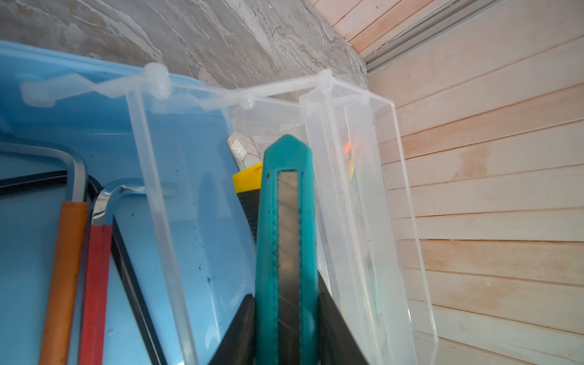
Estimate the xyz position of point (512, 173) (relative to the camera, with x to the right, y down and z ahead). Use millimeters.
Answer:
(434, -28, 392)

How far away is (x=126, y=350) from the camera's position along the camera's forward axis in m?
0.138

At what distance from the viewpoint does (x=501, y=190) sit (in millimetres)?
401

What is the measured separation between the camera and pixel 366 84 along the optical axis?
507 millimetres

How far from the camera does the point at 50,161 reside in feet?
0.408

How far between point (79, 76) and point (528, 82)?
62.6cm

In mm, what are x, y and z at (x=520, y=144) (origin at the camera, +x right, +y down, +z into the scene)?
(443, -78, 384)

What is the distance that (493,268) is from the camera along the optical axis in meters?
0.406

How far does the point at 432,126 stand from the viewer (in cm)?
48.1

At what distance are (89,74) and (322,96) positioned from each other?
11.0 cm

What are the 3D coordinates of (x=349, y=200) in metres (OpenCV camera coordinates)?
(0.036, 0.006, 0.115)

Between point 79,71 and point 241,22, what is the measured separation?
218 mm

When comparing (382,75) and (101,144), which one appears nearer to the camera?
(101,144)

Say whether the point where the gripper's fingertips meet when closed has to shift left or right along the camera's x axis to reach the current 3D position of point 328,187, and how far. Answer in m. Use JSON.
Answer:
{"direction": "right", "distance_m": 0.026}

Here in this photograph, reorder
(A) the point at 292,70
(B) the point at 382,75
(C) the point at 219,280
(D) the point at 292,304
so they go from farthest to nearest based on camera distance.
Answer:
(B) the point at 382,75 → (A) the point at 292,70 → (C) the point at 219,280 → (D) the point at 292,304

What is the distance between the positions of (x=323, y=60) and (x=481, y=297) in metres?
0.543

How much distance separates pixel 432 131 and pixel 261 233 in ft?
1.784

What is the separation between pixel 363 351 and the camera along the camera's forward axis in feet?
0.404

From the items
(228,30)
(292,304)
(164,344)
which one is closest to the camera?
(292,304)

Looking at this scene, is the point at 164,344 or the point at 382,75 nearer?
the point at 164,344

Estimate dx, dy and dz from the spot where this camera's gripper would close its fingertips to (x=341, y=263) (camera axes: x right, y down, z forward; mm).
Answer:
(34, -8, 31)

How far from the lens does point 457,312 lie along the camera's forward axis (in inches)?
17.46

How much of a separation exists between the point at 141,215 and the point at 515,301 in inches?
24.34

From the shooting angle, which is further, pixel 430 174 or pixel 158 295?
pixel 430 174

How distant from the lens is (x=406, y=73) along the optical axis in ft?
1.698

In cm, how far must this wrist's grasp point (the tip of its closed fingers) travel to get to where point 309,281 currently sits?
1.9

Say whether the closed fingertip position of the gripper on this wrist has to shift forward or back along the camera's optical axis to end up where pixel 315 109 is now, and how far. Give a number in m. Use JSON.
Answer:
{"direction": "forward", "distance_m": 0.027}
